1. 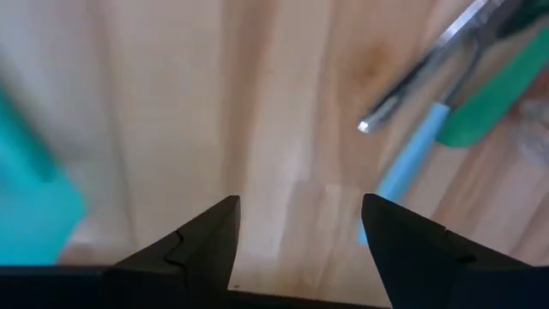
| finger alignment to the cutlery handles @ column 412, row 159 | right by 0.061 m, up by 0.005 m |
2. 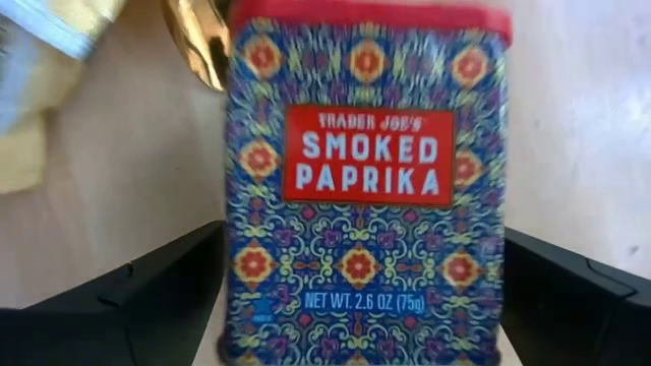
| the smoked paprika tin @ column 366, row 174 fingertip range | 0.045 m |
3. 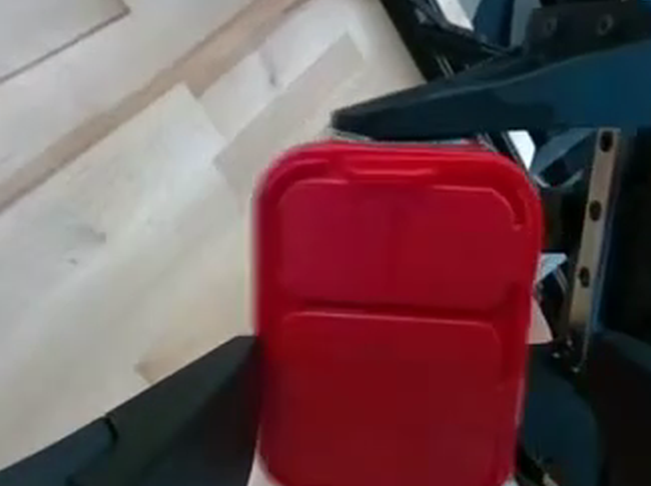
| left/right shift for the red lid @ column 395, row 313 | left by 0.006 m |
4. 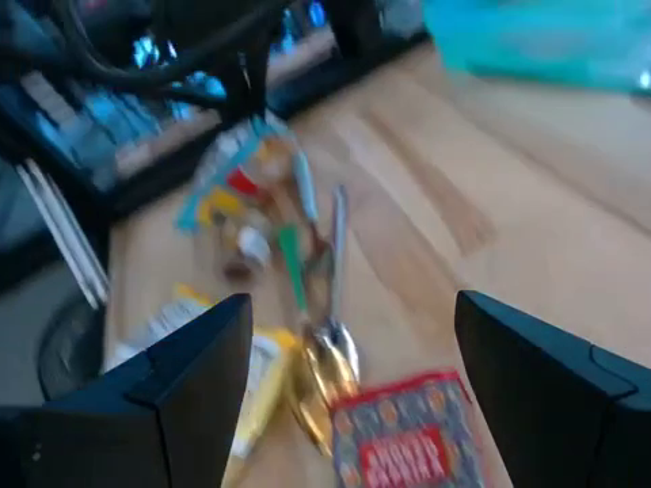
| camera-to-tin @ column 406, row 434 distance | 0.191 m |
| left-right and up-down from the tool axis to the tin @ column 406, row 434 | right by 0.025 m, down by 0.090 m |
